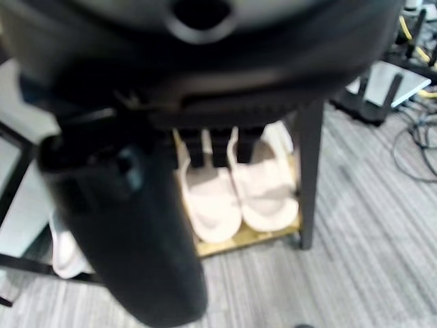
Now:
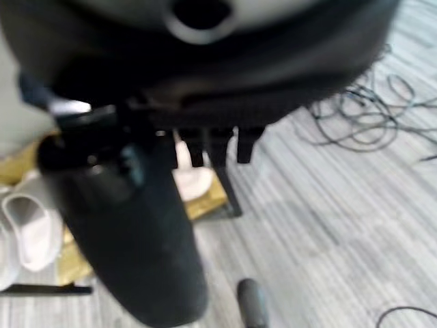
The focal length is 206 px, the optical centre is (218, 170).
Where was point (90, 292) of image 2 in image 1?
hidden
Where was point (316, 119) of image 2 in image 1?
[422, 150]
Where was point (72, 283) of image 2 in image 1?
hidden
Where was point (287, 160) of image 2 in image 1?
[375, 193]
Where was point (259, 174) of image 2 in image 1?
[337, 205]
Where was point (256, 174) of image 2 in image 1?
[333, 204]
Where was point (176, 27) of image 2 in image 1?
on the gripper
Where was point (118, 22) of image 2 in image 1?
on the gripper
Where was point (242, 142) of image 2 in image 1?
on the gripper
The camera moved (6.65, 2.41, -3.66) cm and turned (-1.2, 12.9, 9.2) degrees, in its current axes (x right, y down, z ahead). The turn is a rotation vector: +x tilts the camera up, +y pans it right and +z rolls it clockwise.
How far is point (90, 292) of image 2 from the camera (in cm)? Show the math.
Same point in image 1: hidden, so can't triangulate
Estimated depth ≈ 61.1 cm
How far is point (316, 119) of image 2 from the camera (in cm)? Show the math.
Same point in image 1: (422, 150)
Lens distortion: small
Without the rotation = (422, 150) rotated by (1.2, -12.9, -9.2) degrees = (342, 125)
Parallax in x = 342 − 316 = 26 px
Pixels from centre = 342 − 218 = 124 px
Depth = (focal length × move right − pixels from centre × move ahead) ÷ parallax = (206 × 6.65 − 124 × (-3.66)) ÷ 26 = (1369.9 − (-453.84)) ÷ 26 = 1823.74 ÷ 26 = 70.1 cm
